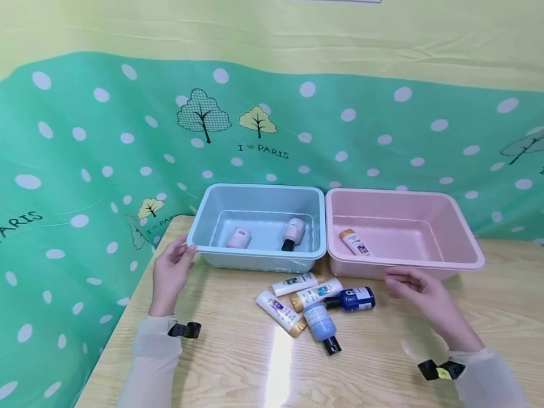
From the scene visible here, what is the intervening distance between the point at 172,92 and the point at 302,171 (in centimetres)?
31.3

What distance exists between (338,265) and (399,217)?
24.7 cm

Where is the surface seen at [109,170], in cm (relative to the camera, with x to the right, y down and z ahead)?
(-34.6, -7.8, 55.9)

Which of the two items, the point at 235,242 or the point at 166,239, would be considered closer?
the point at 235,242

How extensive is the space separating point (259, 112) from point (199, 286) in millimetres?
461

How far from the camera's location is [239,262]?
0.621 meters

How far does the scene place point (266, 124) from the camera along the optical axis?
0.517 metres

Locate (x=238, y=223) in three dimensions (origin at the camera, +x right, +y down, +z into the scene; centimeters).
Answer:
(-9.8, 6.3, 76.0)

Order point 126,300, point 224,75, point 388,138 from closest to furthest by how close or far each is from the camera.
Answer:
point 224,75 < point 388,138 < point 126,300

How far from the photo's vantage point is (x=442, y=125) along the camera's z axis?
465mm

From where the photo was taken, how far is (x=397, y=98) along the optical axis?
17.39 inches

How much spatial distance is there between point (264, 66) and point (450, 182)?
0.482 meters

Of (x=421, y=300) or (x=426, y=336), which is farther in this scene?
(x=426, y=336)

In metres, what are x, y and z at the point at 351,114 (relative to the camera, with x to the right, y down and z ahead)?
(0.144, -0.180, 0.481)

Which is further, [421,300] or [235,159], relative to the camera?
[235,159]

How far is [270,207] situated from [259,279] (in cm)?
21.6

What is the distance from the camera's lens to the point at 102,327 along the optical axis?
63.7 centimetres

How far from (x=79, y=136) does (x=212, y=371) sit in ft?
1.786

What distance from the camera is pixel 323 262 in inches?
26.47

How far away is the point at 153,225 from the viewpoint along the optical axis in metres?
0.757

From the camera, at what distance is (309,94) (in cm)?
44.5

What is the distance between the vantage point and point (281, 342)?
21.01 inches

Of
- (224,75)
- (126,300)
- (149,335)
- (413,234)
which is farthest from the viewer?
(413,234)
